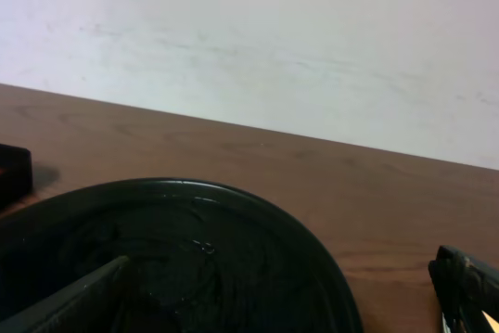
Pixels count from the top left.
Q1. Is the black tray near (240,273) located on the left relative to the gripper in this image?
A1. yes

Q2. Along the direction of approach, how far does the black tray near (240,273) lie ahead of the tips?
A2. About 6.3 in.

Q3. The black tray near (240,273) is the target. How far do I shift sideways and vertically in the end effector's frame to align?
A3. Left: 1.5 in; down: 6.1 in.

